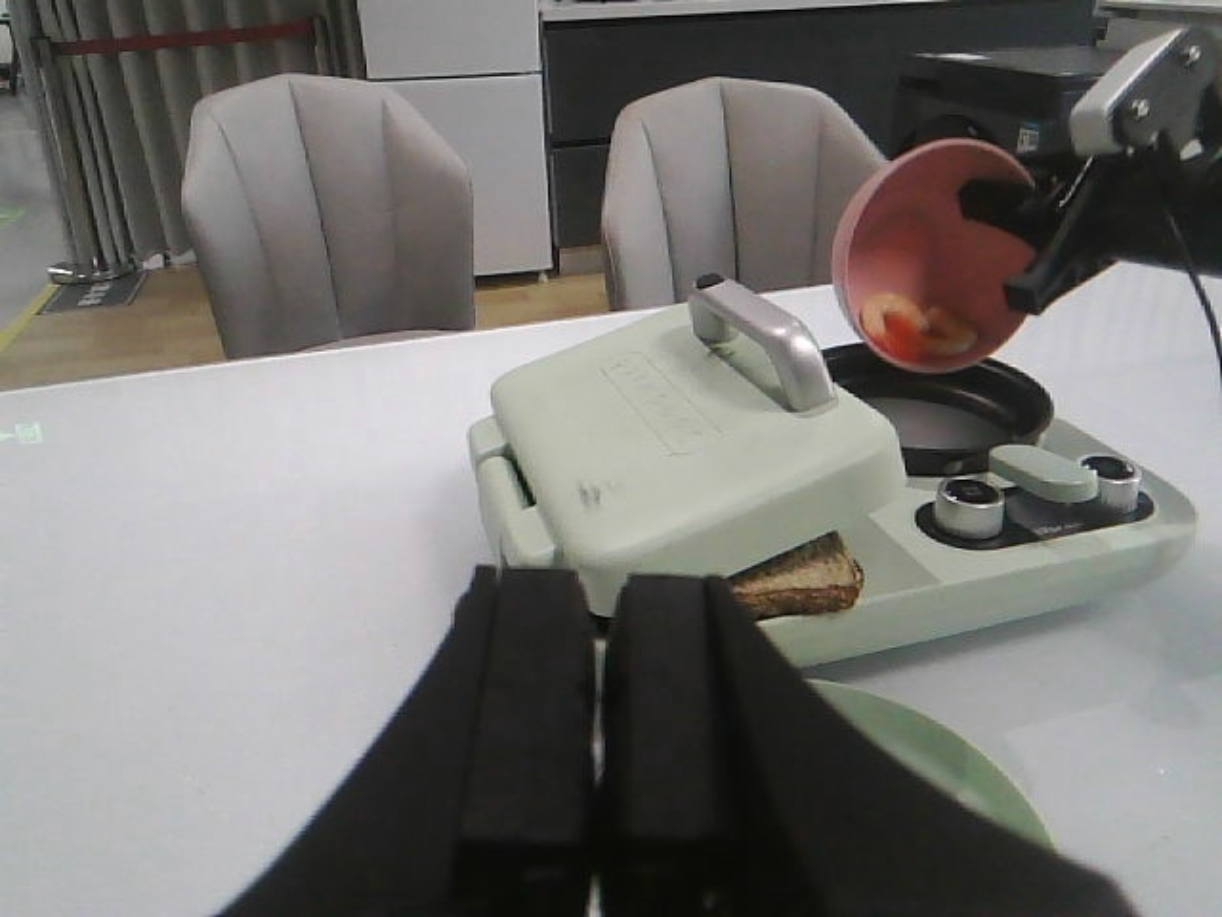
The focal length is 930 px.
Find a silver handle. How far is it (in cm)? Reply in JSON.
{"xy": [722, 306], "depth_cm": 50.9}
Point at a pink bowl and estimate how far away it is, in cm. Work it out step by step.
Pixel: (905, 243)
Opposite edges: (933, 144), (933, 371)
Span in the image = 371 - 144 = 227 px
Physical span: about 13.1 cm
Distance from the camera = focal length * physical span / span in the image = 930 * 13.1 / 227 = 53.7 cm
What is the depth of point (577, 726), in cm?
8.6
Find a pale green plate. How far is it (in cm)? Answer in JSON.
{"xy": [905, 734], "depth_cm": 42.4}
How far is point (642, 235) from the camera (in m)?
1.397
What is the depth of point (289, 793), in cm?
42.3
